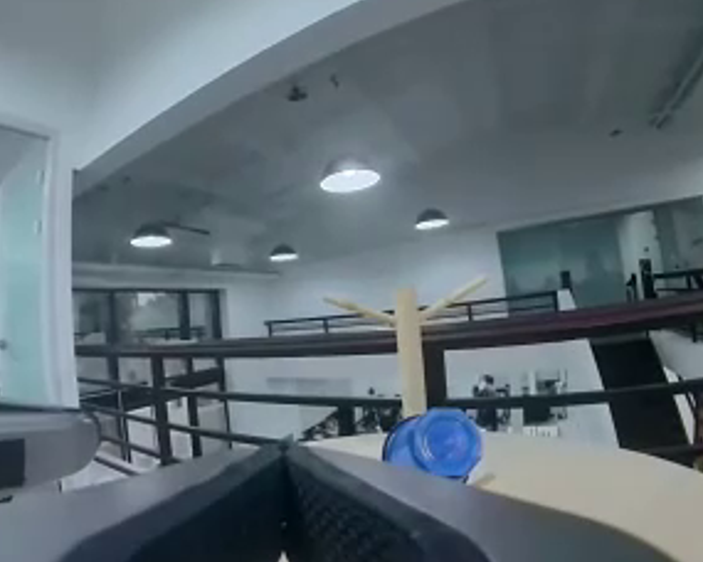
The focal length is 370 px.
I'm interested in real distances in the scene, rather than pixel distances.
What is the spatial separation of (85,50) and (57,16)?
1.115ft

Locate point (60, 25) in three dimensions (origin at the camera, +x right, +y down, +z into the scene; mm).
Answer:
(-1972, -1801, 1775)

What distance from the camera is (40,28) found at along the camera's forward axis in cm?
166.7

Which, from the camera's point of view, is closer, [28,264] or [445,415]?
[445,415]

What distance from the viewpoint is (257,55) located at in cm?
134.2

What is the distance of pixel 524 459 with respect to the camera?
67.2cm

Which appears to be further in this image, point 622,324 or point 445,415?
point 622,324

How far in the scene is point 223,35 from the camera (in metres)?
1.441

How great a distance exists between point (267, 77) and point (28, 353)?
216.5 centimetres

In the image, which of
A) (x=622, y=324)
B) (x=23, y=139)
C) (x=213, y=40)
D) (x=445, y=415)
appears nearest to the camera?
(x=445, y=415)

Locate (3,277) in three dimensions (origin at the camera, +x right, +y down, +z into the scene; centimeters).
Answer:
(-246.0, 0.0, 197.1)

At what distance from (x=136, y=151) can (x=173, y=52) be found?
62.6 cm

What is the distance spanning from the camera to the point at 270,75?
1.472 m

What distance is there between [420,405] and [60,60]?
2.964m

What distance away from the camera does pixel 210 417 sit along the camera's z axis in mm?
6635

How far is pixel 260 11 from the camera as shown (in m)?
1.353

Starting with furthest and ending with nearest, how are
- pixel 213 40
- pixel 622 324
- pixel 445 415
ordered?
pixel 213 40, pixel 622 324, pixel 445 415

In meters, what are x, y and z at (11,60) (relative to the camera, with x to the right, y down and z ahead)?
(-2.110, -1.413, 1.532)

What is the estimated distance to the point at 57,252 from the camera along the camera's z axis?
5.850 feet

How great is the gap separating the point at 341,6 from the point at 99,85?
182.5 centimetres

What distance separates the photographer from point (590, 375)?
374.6 centimetres

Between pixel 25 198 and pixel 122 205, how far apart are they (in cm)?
292.4
